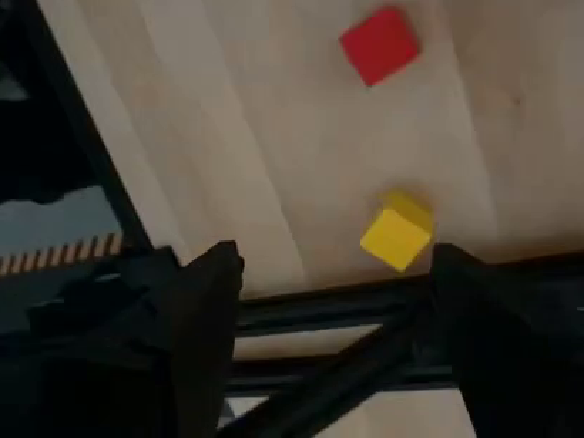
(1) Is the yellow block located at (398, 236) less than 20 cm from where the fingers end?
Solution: Yes.
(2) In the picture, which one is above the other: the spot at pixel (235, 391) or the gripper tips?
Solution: The gripper tips.
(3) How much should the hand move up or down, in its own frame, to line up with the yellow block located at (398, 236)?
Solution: Down 6.2 cm.
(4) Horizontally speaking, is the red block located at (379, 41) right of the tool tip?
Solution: Yes.
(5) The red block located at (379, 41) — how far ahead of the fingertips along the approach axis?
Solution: Approx. 13.7 cm.
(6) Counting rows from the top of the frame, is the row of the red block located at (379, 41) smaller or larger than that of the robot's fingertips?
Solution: Smaller.
